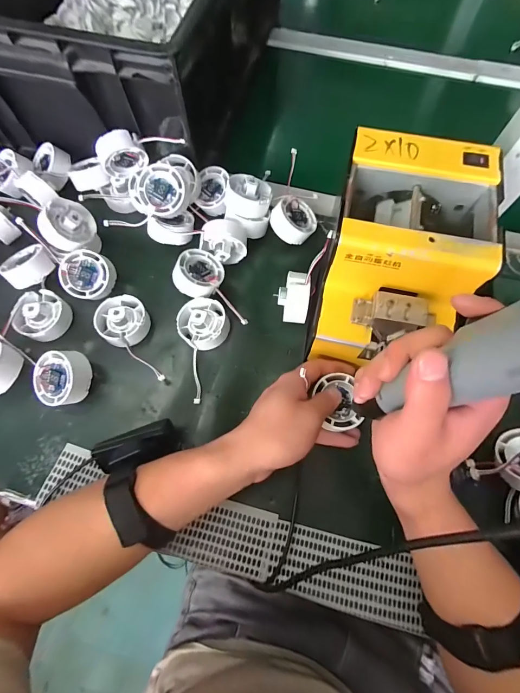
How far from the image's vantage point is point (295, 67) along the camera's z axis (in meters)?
0.939

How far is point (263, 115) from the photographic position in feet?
2.047

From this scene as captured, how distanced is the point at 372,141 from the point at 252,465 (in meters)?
0.287

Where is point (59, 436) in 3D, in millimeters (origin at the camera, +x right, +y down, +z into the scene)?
(-203, 91, 351)

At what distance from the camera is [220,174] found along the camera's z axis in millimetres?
418

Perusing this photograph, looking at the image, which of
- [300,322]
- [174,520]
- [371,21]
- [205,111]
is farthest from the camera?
[371,21]

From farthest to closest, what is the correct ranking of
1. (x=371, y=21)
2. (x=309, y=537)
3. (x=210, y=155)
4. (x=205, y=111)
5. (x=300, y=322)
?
1. (x=371, y=21)
2. (x=210, y=155)
3. (x=205, y=111)
4. (x=300, y=322)
5. (x=309, y=537)

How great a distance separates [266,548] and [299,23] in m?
1.218

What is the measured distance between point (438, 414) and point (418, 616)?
7.71 inches

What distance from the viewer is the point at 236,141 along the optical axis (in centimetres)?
54.1

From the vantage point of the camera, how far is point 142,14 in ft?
1.615

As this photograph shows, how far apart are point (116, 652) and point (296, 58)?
65.31 inches

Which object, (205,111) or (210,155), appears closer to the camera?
(205,111)

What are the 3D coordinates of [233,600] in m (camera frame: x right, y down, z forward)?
(-0.033, 0.319, 0.438)

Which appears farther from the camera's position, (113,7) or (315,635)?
(113,7)

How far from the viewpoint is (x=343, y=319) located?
30.7 cm

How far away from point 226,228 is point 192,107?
0.134 m

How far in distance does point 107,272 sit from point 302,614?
18.35 inches

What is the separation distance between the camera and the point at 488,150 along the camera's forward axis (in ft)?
0.915

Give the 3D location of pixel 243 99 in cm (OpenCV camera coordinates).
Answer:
(-2.6, -39.9, 53.7)

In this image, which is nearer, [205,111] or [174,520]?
[174,520]

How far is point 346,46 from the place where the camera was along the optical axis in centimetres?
57.4

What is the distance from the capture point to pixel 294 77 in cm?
95.8
